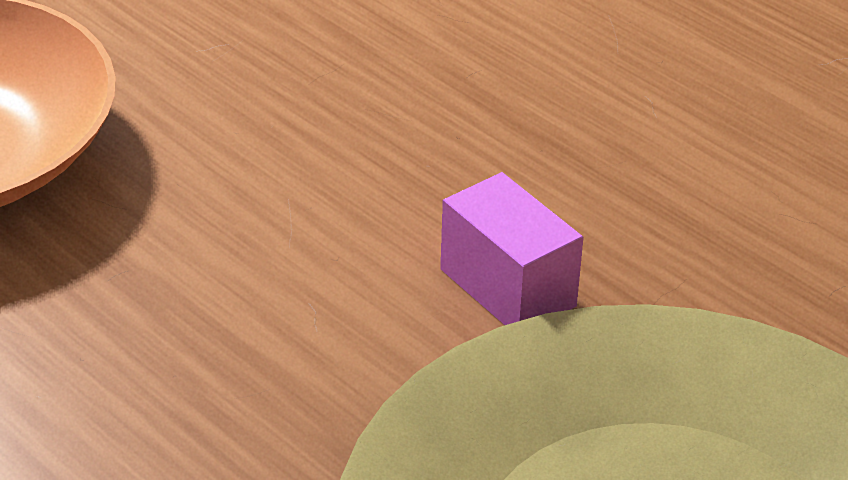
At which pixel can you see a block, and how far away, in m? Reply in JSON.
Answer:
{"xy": [510, 251], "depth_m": 0.701}

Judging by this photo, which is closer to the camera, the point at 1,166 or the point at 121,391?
the point at 121,391

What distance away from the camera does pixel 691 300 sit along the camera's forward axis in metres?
0.736

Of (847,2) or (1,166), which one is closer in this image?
(1,166)

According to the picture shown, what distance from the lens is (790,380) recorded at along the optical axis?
684 millimetres

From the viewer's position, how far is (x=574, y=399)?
2.237ft

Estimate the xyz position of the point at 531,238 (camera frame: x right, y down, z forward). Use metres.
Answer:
(0.040, -0.001, 0.707)

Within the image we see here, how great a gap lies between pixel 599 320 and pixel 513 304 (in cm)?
3.3

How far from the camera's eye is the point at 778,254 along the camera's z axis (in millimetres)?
757

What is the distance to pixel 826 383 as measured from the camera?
681mm

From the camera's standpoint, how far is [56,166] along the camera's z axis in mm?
739

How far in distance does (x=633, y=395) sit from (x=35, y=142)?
0.911 feet

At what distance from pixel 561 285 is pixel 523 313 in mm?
19

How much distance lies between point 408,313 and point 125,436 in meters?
0.119

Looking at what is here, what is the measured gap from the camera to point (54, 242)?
0.754 m

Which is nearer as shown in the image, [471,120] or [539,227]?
[539,227]

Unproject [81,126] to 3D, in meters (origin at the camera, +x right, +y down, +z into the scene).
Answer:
(-0.140, -0.046, 0.786)

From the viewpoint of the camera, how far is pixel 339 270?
29.31 inches
